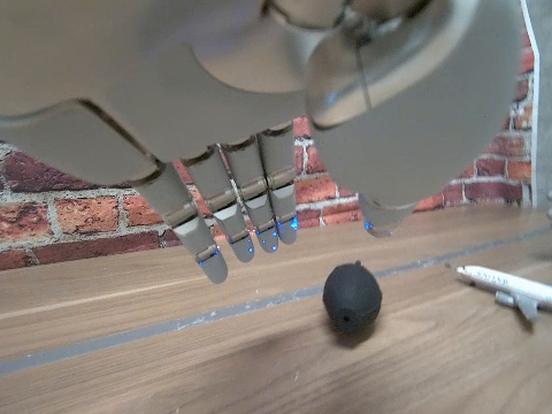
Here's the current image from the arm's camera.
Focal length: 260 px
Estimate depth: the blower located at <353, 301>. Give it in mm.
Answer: 228 millimetres.
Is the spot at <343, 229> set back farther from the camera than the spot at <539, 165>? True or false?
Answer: False.
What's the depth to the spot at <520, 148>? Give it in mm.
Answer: 756 millimetres.
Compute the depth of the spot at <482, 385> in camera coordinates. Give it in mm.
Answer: 178 millimetres.
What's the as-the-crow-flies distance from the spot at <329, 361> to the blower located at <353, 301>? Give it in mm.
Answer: 50 millimetres.
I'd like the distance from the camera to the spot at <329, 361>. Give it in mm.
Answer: 203 millimetres.
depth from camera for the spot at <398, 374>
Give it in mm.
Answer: 190 millimetres.
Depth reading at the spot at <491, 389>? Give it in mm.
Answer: 176 millimetres.
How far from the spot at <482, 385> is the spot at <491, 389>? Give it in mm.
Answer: 5 millimetres.
